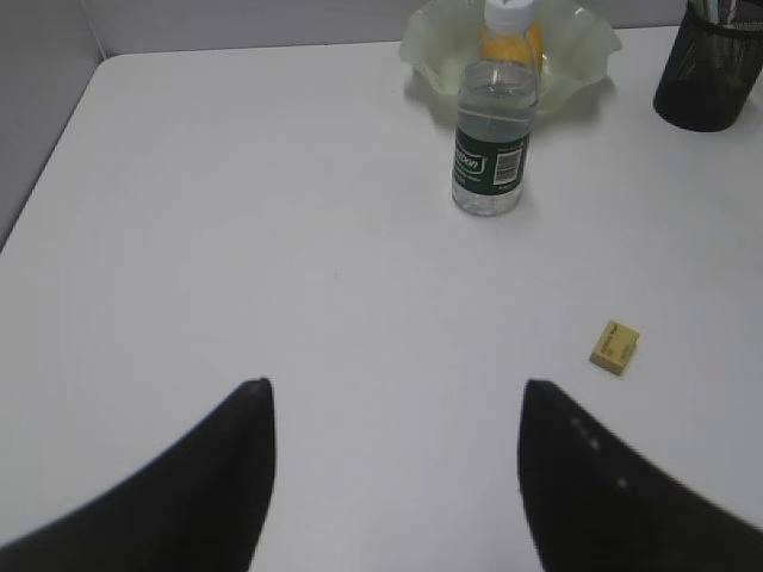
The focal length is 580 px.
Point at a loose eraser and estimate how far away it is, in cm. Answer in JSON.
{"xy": [614, 346], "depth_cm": 39.2}
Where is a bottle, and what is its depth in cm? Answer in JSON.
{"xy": [491, 148], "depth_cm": 44.0}
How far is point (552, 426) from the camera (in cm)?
9.8
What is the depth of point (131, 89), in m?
0.631
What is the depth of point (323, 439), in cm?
36.3
